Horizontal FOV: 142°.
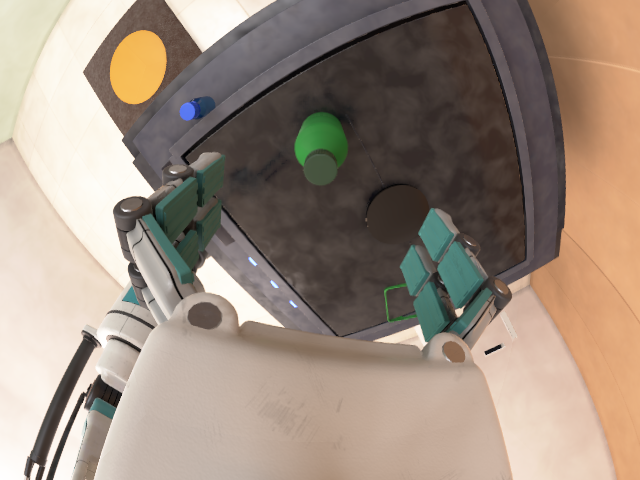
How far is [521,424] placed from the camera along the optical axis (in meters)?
1.07

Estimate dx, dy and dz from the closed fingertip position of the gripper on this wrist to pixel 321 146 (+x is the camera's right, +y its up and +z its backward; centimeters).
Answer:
(0.0, 8.0, -10.1)

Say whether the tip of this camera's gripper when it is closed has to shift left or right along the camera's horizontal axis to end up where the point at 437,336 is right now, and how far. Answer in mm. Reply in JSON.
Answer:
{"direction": "right", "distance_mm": 30}

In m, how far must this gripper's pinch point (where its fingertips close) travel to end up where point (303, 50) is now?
0.30

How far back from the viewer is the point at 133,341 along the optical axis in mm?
524

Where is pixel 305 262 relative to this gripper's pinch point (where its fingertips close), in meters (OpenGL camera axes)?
(-0.031, -0.060, -0.375)

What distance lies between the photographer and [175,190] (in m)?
0.09

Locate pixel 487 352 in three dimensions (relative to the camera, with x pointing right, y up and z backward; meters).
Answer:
(0.937, -0.629, -1.132)

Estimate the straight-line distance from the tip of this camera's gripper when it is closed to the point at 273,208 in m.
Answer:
0.32

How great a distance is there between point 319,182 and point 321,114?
155 millimetres

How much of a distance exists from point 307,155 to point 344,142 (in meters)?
0.06

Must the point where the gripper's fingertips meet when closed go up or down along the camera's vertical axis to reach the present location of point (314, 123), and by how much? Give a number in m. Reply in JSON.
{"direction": "up", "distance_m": 0.120}

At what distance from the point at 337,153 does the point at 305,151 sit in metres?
0.03

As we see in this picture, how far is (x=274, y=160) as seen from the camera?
402 millimetres

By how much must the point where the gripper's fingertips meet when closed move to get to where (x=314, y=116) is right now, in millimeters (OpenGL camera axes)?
(-9, 155, -178)

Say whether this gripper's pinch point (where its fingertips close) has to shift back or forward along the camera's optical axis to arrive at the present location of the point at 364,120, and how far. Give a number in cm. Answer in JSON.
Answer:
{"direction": "forward", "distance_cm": 21.2}

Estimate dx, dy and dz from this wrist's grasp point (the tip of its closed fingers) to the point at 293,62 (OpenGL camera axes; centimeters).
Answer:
(-4.0, 24.4, -16.4)

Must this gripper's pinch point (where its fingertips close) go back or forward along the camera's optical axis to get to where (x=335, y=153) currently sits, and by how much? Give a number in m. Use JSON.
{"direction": "forward", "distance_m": 0.109}

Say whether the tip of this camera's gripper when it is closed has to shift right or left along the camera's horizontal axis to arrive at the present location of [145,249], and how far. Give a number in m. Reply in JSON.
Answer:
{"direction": "left", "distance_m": 0.054}

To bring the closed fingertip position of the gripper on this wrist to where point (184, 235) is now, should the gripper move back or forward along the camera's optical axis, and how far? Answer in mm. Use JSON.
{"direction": "back", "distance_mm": 39}
